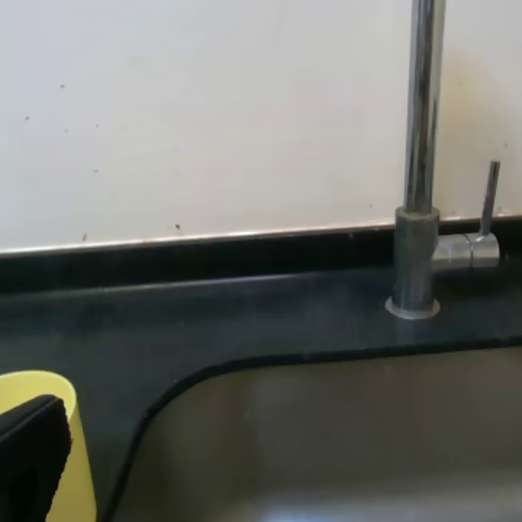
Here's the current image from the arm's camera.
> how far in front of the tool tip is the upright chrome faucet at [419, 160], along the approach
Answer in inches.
12.2
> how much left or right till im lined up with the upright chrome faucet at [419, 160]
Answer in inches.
right 3.6
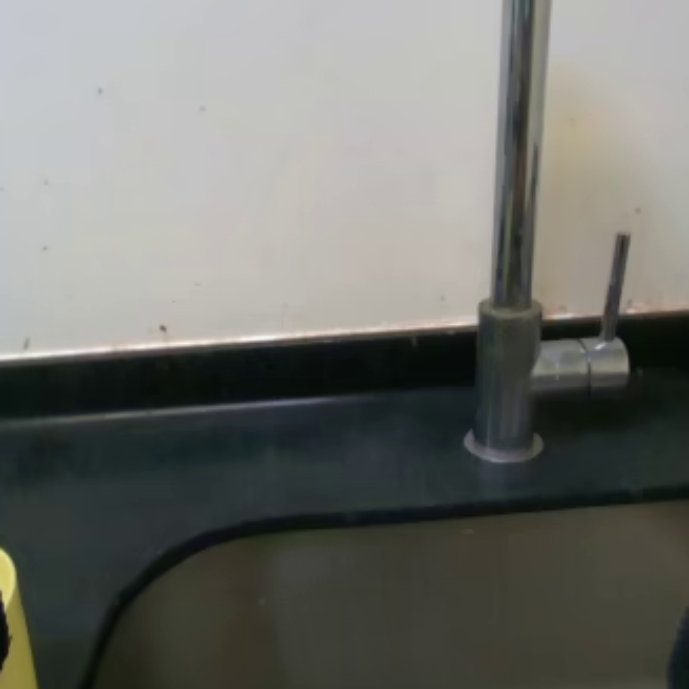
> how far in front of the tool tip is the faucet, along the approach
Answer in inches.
12.2
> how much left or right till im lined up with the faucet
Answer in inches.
right 3.6
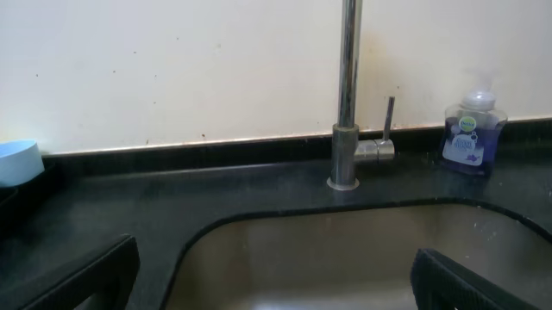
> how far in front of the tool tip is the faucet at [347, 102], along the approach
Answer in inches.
12.2
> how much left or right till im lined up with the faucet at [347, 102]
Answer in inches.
right 3.7
